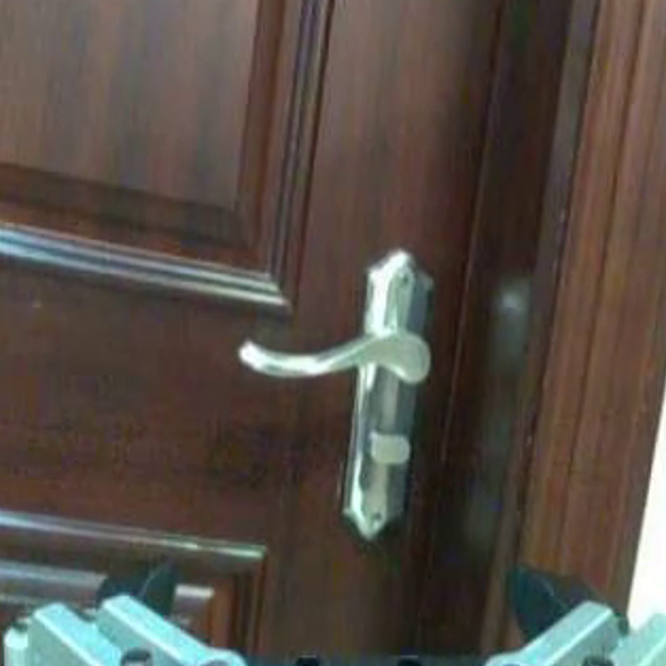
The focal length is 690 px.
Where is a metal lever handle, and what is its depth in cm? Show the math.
Pixel: (399, 351)
Edges: (240, 357), (429, 357)
Apparent size = 429 - 240 = 189 px
Actual size ≈ 11.4 cm
Distance = focal length * actual size / apparent size = 690 * 11.4 / 189 = 41.6 cm
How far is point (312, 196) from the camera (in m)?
0.445
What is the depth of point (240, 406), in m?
0.450
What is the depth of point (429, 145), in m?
0.452
